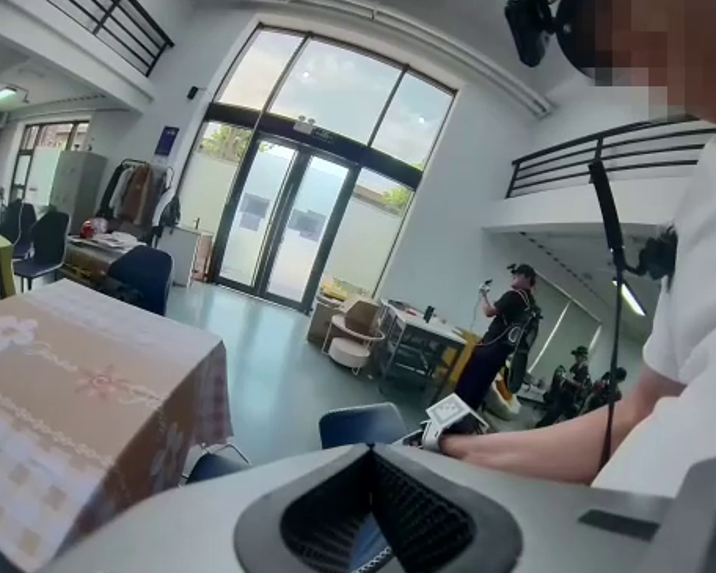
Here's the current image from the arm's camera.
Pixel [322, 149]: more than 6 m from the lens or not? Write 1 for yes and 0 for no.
0
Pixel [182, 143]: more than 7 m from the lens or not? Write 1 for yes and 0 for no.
0
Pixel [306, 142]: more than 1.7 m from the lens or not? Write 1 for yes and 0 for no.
1
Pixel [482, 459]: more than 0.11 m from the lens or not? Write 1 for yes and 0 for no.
1
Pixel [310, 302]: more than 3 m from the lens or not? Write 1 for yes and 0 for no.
1
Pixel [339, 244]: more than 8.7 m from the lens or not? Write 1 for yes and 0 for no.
0
